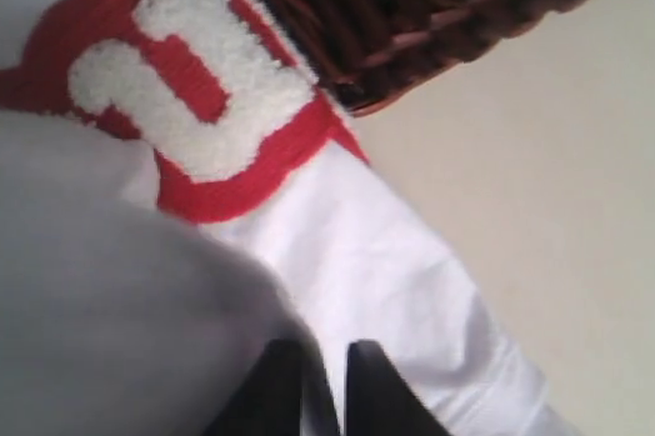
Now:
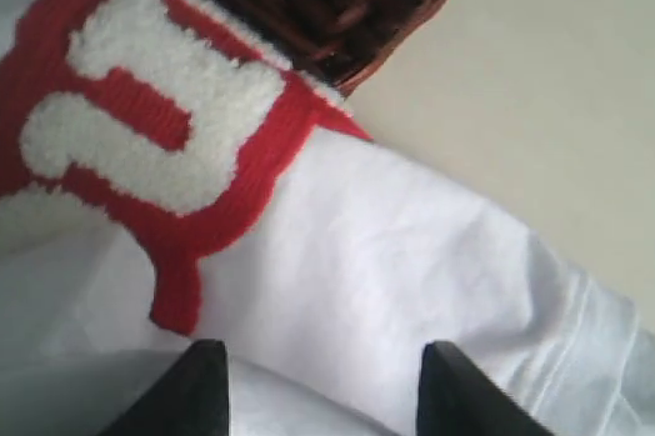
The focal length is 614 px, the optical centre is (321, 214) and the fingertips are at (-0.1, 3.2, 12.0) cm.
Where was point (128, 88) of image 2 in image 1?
[180, 56]
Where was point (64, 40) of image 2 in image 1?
out of view
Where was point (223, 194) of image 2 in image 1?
[238, 173]
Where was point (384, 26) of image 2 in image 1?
[402, 75]
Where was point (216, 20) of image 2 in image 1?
[265, 22]
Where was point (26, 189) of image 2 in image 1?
[64, 115]
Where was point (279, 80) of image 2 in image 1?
[309, 90]
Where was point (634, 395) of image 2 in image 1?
out of view
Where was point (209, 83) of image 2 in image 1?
[252, 73]
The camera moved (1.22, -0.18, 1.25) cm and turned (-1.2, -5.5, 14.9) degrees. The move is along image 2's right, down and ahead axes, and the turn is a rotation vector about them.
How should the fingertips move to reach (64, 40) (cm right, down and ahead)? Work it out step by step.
Match in image 1: out of view, so can't triangulate
Estimated depth ≈ 14.0 cm
Right of the camera = (x - centre x) · depth / focal length = (64 - 321) · 14.0 / 614 = -5.9 cm
Down from the camera = (y - centre y) · depth / focal length = (40 - 214) · 14.0 / 614 = -4.0 cm
Offset = (right, down, depth) - fingertips = (-5.9, -4.0, 14.0) - (-0.1, 3.2, 12.0) = (-5.8, -7.2, 2.0) cm
Between the fingers? no
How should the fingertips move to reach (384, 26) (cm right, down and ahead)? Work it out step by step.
Match in image 1: (402, 75)
Lens distortion: small
Without the rotation = (402, 75) rotated by (1.2, 5.5, -14.9) degrees = (422, 35)
Shift in x = 422 - 384 = 38 px
Pixels from centre = 422 - 321 = 101 px
Depth = (focal length · move right - pixels from centre · move ahead) / shift = (614 · 1.22 - 101 · 1.25) / 38 = (749.08 - 126.25) / 38 = 622.83 / 38 = 16.4 cm
Right of the camera = (x - centre x) · depth / focal length = (384 - 321) · 16.4 / 614 = 1.7 cm
Down from the camera = (y - centre y) · depth / focal length = (26 - 214) · 16.4 / 614 = -5.0 cm
Offset = (right, down, depth) - fingertips = (1.7, -5.0, 16.4) - (-0.1, 3.2, 12.0) = (1.8, -8.2, 4.4) cm
Between the fingers? no
